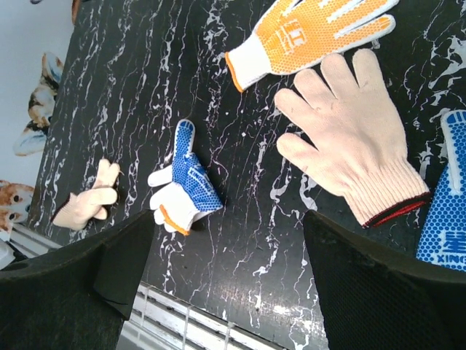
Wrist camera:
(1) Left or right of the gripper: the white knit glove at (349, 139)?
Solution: right
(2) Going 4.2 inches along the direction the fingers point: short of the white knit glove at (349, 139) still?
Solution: yes
